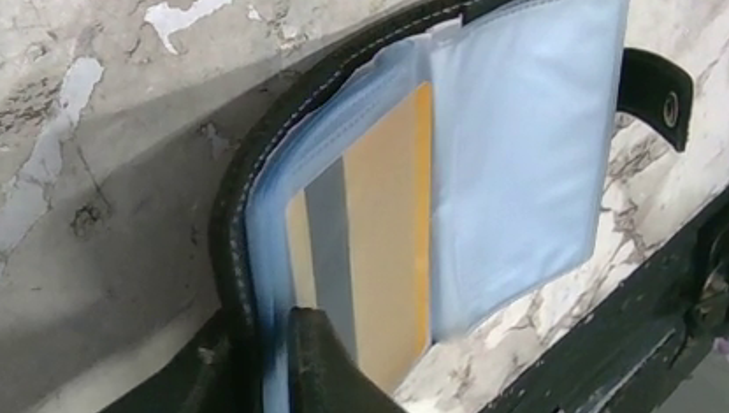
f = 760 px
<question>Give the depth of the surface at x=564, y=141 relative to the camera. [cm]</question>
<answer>21</answer>
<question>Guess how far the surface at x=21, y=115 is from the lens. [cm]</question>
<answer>12</answer>
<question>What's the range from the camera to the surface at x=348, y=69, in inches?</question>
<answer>6</answer>
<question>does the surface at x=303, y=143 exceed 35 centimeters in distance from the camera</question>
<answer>no</answer>
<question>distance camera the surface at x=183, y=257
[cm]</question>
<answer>15</answer>
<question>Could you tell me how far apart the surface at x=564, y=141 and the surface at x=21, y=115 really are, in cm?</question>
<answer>15</answer>
